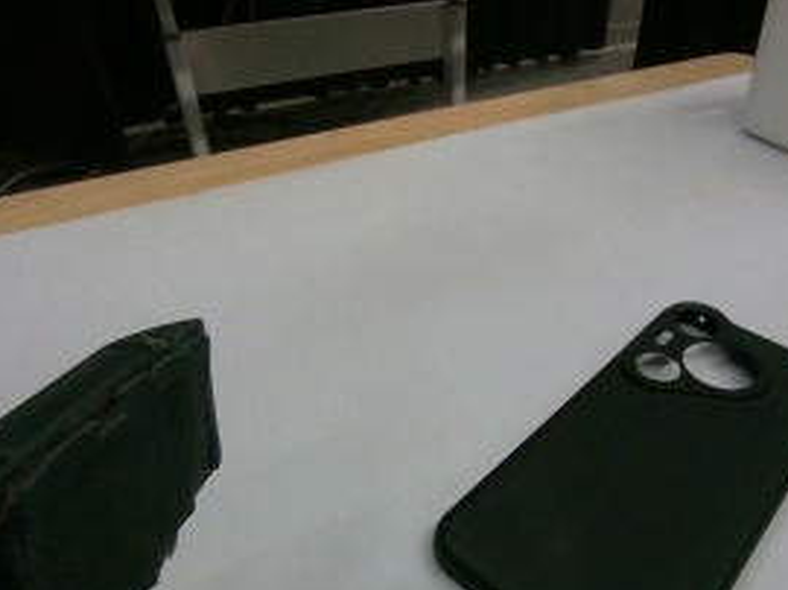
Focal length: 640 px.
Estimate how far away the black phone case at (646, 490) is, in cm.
19.6
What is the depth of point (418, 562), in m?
0.194
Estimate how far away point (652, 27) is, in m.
1.526
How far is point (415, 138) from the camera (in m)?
0.492
